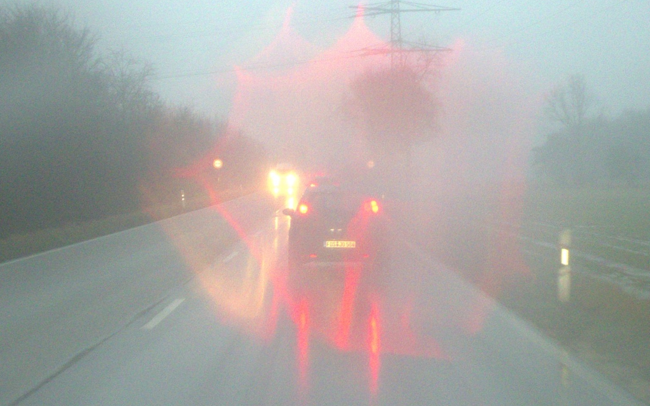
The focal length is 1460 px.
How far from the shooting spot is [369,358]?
22563mm

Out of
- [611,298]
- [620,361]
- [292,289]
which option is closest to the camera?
[620,361]

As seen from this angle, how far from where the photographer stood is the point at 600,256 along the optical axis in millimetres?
17297

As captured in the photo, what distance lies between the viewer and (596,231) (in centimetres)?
1718

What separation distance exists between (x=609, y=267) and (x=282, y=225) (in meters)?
6.67

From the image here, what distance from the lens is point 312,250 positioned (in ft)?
74.5

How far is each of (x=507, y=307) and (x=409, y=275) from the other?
5.11 metres

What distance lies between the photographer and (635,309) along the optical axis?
15.4 meters

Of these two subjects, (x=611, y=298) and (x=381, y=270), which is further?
(x=381, y=270)

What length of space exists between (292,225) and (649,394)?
40.3ft

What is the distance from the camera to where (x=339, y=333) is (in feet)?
74.2

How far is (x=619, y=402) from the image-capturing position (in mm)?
10199

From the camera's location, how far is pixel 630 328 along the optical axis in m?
14.4

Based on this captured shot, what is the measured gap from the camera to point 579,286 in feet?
56.7

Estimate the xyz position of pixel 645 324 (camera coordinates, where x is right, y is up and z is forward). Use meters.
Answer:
(3.21, -1.21, 14.62)

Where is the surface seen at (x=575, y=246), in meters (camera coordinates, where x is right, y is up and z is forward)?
(2.96, -0.51, 17.26)

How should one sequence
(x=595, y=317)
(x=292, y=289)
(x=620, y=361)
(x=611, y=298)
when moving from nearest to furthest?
(x=620, y=361), (x=595, y=317), (x=611, y=298), (x=292, y=289)

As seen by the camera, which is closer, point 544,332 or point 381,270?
point 544,332

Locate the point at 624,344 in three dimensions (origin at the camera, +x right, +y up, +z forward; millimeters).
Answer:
(2778, -1305, 13503)

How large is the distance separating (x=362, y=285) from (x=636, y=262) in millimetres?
6147

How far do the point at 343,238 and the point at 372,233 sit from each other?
458mm

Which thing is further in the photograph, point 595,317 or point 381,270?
point 381,270

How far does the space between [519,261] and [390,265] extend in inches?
213
